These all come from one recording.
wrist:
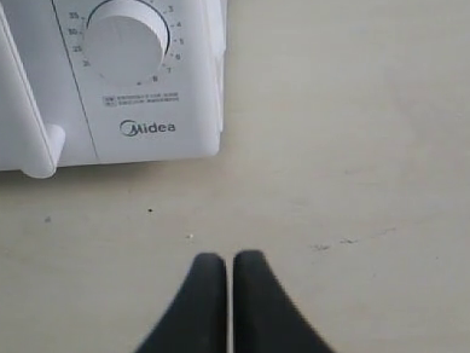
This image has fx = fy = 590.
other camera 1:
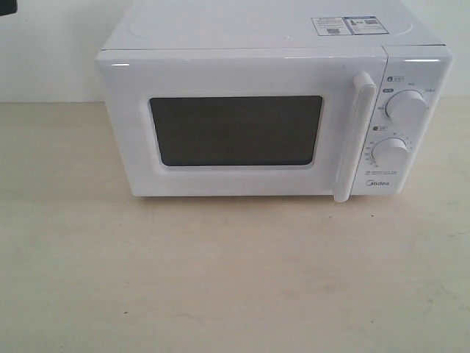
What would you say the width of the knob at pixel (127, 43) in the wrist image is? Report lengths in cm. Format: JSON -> {"value_cm": 4.9}
